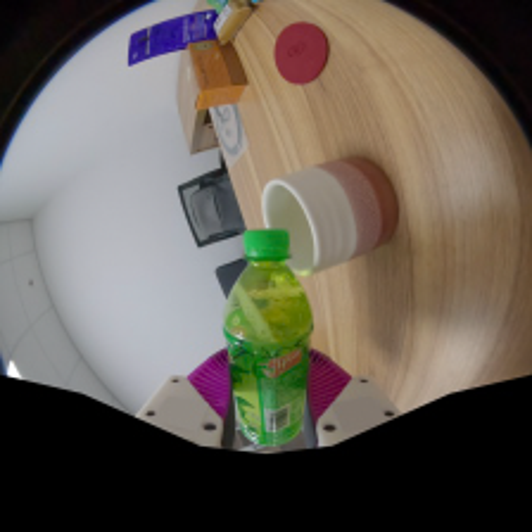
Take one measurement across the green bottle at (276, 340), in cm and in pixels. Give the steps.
Actual size ≈ 4.4 cm
Edges: (226, 341), (310, 340)
Size in the image = √((310 − 226)² + (341 − 340)²) = 84 px
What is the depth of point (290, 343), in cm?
9.7
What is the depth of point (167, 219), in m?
1.37
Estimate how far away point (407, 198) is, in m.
0.12
